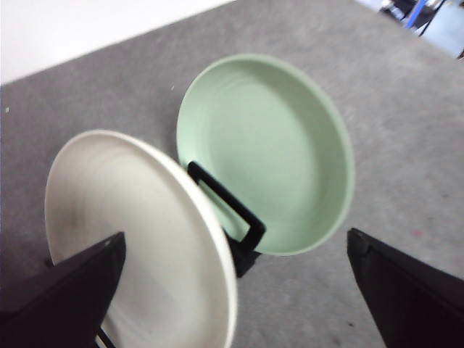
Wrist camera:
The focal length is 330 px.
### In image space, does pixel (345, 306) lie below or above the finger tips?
Pixel (345, 306) appears below the finger tips in the photo.

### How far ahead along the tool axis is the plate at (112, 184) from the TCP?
Looks like 15.0 cm.

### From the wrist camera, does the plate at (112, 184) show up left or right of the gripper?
That's left.

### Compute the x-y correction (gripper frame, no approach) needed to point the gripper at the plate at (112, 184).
Move 10.6 cm to the left and 3.3 cm down.

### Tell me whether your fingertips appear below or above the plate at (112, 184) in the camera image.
The fingertips appear below the plate at (112, 184) in the camera image.

